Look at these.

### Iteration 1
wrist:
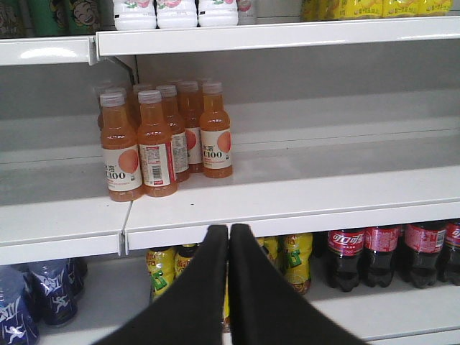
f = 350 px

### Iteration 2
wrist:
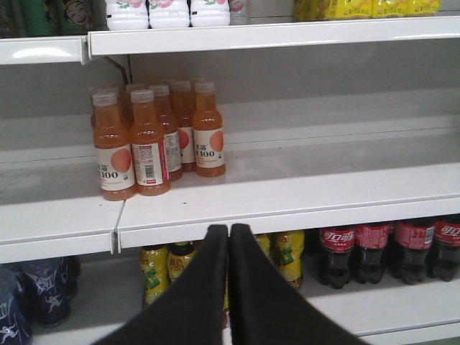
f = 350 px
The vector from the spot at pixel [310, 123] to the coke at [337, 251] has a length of 33.0 cm.
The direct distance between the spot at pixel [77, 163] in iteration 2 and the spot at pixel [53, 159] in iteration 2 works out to 5.6 cm.
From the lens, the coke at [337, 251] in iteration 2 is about 81.6 cm away.
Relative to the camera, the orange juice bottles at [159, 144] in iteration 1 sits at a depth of 65.0 cm.
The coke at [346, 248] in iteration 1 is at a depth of 79.8 cm.
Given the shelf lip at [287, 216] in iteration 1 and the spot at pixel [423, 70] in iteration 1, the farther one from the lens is the spot at pixel [423, 70] in iteration 1.
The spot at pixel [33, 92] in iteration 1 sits 81.5 cm from the camera.
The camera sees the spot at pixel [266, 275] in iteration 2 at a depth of 8.4 cm.
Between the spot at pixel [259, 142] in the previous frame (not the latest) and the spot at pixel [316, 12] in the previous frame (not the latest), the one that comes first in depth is the spot at pixel [316, 12] in the previous frame (not the latest).
